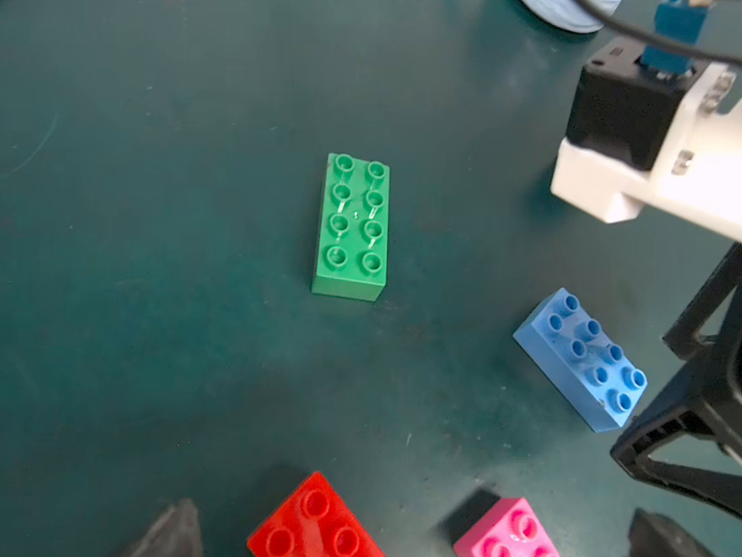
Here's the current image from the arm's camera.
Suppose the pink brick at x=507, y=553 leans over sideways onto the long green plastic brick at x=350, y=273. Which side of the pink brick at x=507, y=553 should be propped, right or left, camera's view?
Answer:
left
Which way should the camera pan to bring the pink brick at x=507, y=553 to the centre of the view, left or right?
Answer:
right
